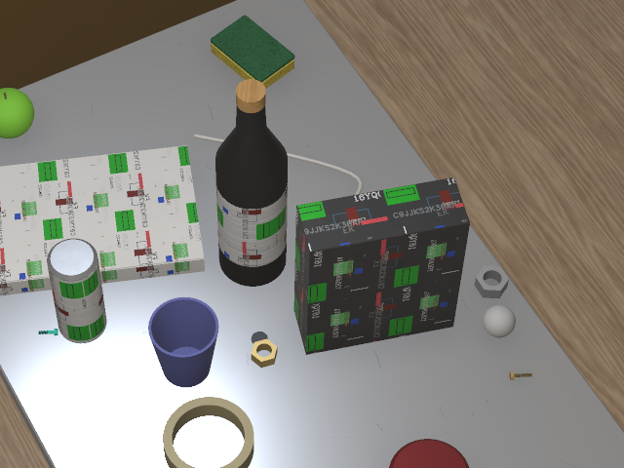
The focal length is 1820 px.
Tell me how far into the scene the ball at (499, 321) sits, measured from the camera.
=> 6.5 ft
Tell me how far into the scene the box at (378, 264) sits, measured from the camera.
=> 6.1 ft
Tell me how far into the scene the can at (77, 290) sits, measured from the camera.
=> 6.2 ft
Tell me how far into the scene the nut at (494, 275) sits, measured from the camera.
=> 6.7 ft
